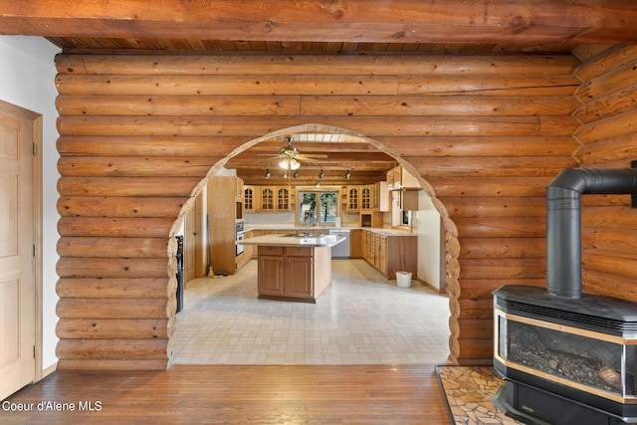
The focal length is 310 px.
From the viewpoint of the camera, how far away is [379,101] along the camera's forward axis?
9.44 ft

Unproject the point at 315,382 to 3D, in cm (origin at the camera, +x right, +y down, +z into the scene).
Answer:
(-3, 147, 267)

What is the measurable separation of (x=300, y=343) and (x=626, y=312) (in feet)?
8.99

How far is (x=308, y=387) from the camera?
8.54ft

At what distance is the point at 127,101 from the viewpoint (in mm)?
2840

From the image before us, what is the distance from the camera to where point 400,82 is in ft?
9.39

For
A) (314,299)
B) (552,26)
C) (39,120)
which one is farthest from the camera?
(314,299)

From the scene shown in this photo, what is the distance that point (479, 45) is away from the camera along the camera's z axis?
273cm

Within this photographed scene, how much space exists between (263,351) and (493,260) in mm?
2451

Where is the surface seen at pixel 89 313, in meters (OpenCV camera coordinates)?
(-2.11, 0.93, 2.84)

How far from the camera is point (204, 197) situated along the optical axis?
22.6ft

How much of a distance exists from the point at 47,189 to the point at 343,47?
2.95m

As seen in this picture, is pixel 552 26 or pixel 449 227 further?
pixel 449 227

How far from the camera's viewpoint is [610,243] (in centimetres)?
247

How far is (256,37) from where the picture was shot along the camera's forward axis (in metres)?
2.12

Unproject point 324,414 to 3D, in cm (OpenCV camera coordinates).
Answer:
(5, 149, 228)

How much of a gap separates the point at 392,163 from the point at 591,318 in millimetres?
5850

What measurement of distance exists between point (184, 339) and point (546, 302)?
11.5 ft

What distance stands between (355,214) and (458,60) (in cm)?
760

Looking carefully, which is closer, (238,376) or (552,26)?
(552,26)

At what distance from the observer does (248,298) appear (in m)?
5.27

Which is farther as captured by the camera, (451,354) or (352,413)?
(451,354)

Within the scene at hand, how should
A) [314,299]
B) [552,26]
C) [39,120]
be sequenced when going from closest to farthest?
[552,26] → [39,120] → [314,299]
